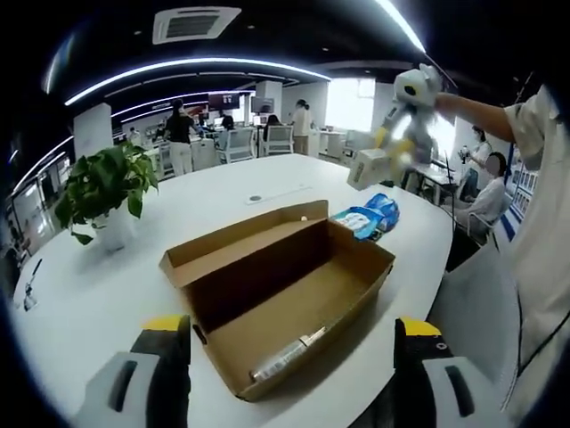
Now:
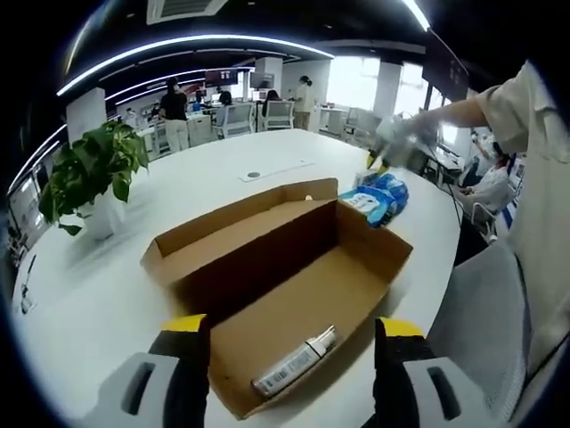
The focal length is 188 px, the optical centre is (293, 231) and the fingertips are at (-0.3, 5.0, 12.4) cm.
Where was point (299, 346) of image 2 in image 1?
[292, 342]
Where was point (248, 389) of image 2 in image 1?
[246, 379]
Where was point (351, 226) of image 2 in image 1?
[341, 241]
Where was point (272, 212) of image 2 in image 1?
[271, 231]
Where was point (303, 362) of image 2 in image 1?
[296, 356]
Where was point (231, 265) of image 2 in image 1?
[234, 273]
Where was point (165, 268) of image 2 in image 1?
[176, 276]
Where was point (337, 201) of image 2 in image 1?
[327, 221]
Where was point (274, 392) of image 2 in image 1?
[270, 381]
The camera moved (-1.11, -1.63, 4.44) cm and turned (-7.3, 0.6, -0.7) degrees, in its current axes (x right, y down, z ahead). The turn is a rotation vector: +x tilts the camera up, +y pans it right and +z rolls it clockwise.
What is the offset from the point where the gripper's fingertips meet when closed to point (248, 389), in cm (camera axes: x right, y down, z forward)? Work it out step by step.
Match in image 1: (246, 379)
Lens distortion: too large to triangulate
Depth by eye ≈ 15.9 cm
Right of the camera ≈ -5.4 cm
Down from the camera ≈ 18.5 cm
From the fingertips = (right, down, depth) - fingertips = (-5.4, 18.5, 15.9) - (-0.3, 5.0, 12.4) = (-5.1, 13.5, 3.5) cm
Is that point where the fingertips would close? no
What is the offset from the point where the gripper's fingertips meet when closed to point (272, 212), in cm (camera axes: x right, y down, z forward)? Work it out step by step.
Match in image 1: (271, 231)
Lens distortion: small
With the camera's turn undone = (271, 231) rotated by (7.3, -0.6, 0.7) degrees = (269, 207)
Disparity in y = 207 - 212 = -5 px, too small to triangulate
Depth by eye ≈ 35.4 cm
Right of the camera = (x - centre x) × depth / focal length = (272 - 293) × 35.4 / 188 = -4.0 cm
Down from the camera = (y - centre y) × depth / focal length = (212 - 231) × 35.4 / 188 = -3.6 cm
From the fingertips = (right, down, depth) - fingertips = (-4.0, -3.6, 35.4) - (-0.3, 5.0, 12.4) = (-3.7, -8.6, 23.0) cm
Is that point where the fingertips would close? no
